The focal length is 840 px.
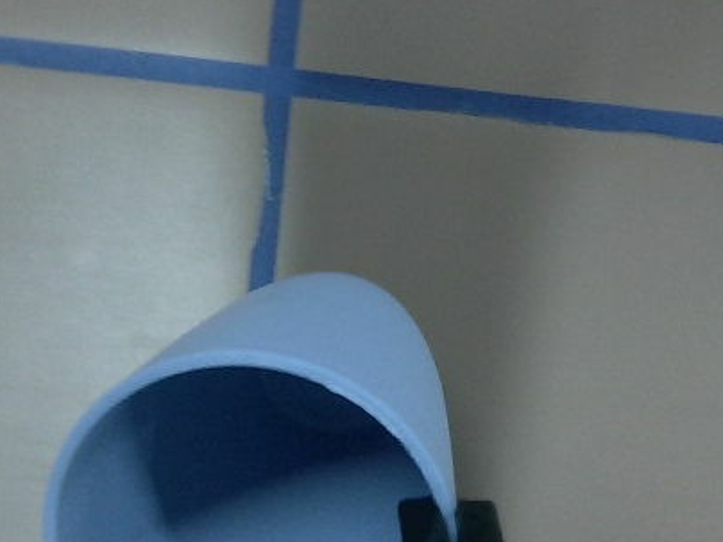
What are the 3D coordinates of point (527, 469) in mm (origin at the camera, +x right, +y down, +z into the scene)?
(70, 84, 355)

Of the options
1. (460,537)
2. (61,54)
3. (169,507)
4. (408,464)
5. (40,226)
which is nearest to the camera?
(460,537)

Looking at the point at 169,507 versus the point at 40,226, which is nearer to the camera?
the point at 169,507

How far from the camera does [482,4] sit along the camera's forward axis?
0.30 m

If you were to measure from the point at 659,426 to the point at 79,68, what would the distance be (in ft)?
0.89

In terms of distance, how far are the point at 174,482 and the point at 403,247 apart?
0.474 feet

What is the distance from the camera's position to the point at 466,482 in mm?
357

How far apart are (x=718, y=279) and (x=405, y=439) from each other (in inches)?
8.58

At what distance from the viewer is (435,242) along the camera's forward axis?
12.86 inches

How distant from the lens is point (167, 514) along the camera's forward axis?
20.7cm

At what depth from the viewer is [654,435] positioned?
347 millimetres

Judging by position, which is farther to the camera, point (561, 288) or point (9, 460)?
point (9, 460)

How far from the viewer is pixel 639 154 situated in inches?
12.28

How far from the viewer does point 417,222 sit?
32.5 centimetres

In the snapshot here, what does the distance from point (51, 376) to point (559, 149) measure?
0.23 meters

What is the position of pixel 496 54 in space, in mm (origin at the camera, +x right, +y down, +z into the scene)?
(50, -81, 308)

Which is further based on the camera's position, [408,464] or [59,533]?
[408,464]

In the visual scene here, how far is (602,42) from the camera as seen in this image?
1.000ft

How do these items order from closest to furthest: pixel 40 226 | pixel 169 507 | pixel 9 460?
pixel 169 507
pixel 40 226
pixel 9 460

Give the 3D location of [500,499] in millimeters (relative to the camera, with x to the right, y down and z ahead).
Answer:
(59, 98, 359)

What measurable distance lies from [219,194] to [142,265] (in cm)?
4.3

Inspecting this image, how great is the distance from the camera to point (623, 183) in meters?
0.32

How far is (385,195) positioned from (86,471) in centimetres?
17.5
